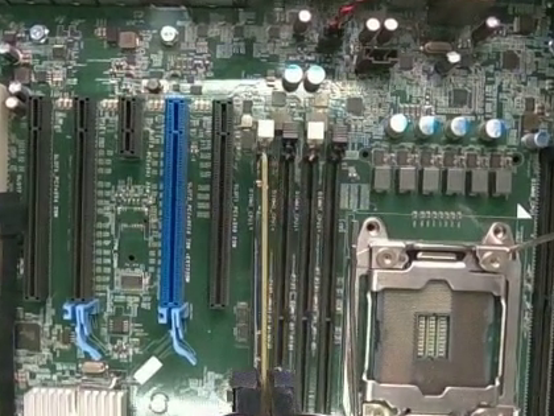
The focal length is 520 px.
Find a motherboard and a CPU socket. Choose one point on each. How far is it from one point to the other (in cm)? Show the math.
Motherboard: pixel (309, 182), depth ≈ 22.9 cm
CPU socket: pixel (433, 344), depth ≈ 23.1 cm
Gap across the image ≈ 9.1 cm
Depth gap = 23.1 − 22.9 = 0.2 cm
Distance = √(gap across the image² + depth gap²) = √(9.1² + 0.2²) = 9.1 cm
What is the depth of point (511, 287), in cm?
22.8
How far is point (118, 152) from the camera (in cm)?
23.1
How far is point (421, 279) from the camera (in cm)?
22.5
